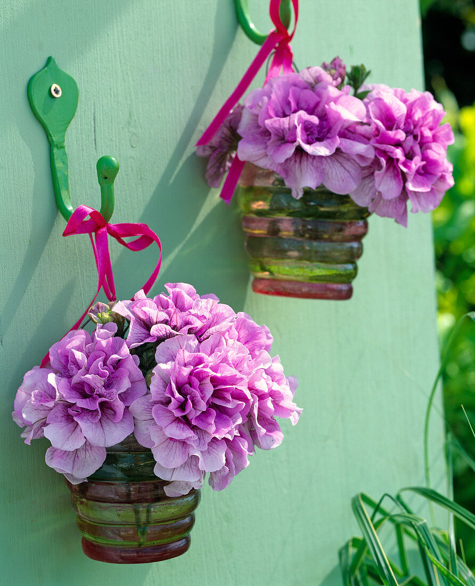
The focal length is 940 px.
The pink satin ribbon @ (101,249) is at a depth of 58.6 centimeters.
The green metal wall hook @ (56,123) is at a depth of 60.0 centimeters.
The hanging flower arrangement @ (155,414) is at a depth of 52.4 centimeters.
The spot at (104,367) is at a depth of 53.8 centimeters.
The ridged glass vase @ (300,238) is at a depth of 66.0 centimeters.
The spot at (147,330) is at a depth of 55.7 centimeters.
